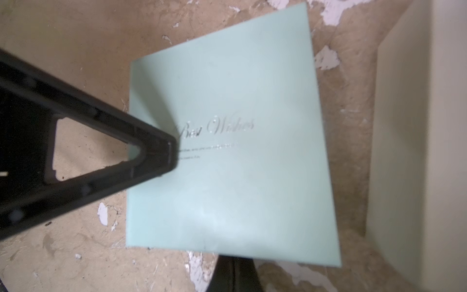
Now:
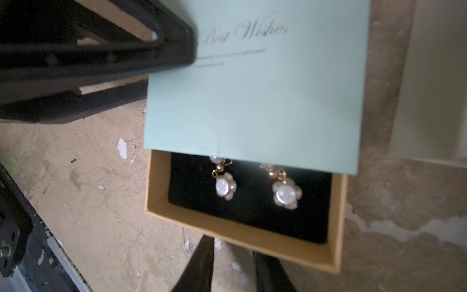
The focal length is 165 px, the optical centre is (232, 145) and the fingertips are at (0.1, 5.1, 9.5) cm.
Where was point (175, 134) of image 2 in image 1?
[158, 228]
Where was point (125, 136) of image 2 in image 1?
[106, 201]
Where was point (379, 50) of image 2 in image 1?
[347, 136]
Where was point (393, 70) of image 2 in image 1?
[361, 155]
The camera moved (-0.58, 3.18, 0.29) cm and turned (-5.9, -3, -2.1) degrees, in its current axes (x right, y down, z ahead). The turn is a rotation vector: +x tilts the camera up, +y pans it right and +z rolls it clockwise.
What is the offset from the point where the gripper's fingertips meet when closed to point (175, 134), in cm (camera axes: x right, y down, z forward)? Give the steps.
Match in image 1: (158, 228)
Lens distortion: small
Corrected for the turn = (158, 228) rotated by (5.9, 3, 2.1) degrees = (169, 204)
Shift in y = 204 - 134 = 70 px
Pixels from centre = 204 - 145 = 59 px
Depth = (focal length · move down - pixels from centre · move ahead) / shift = (165 · 3.18 - 59 · 0.29) / 70 = (524.7 - 17.11) / 70 = 507.59 / 70 = 7.3 cm
Right of the camera = (x - centre x) · depth / focal length = (175 - 232) · 7.3 / 165 = -2.5 cm
Down from the camera = (y - centre y) · depth / focal length = (134 - 145) · 7.3 / 165 = -0.5 cm
Offset = (right, down, depth) - fingertips = (-2.5, -0.5, 7.3) - (0.1, 5.1, 9.5) = (-2.6, -5.6, -2.2) cm
Between the fingers? no
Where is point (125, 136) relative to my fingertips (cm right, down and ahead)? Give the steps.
Match in image 1: (106, 201)
Lens distortion: small, but non-square pixels can throw off triangulation
Estimated depth ≈ 14.2 cm
Right of the camera = (x - centre x) · depth / focal length = (125 - 232) · 14.2 / 165 = -9.2 cm
Down from the camera = (y - centre y) · depth / focal length = (136 - 145) · 14.2 / 165 = -0.8 cm
Offset = (right, down, depth) - fingertips = (-9.2, -0.8, 14.2) - (0.1, 5.1, 9.5) = (-9.3, -5.9, 4.7) cm
Between the fingers? no
